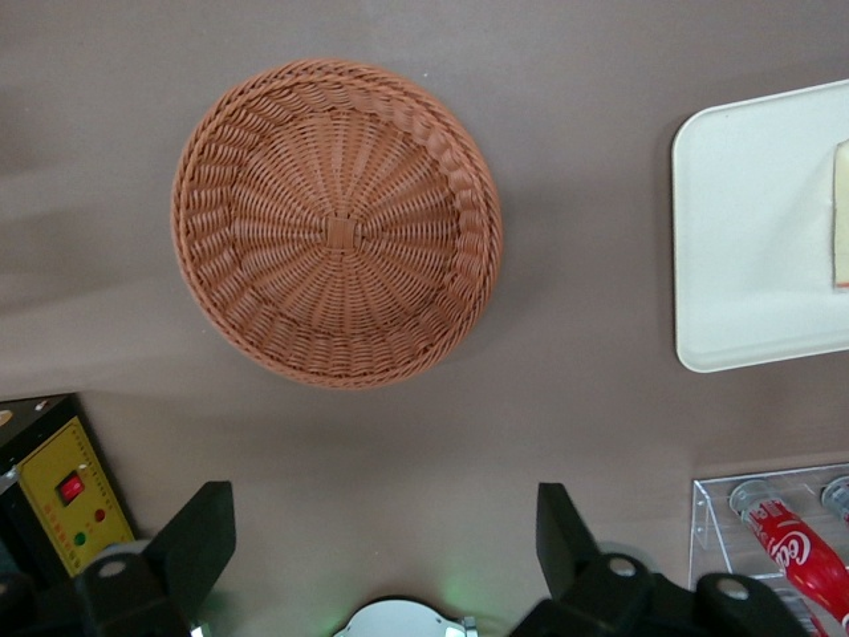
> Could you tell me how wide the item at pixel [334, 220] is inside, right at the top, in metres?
0.272 m.
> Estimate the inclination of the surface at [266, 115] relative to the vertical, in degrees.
30 degrees.
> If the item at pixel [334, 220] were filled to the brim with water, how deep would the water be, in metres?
0.049 m.
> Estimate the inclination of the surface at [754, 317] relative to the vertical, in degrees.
90 degrees.
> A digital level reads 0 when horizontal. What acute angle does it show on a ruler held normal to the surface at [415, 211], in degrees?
89 degrees.
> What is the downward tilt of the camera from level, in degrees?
68 degrees.
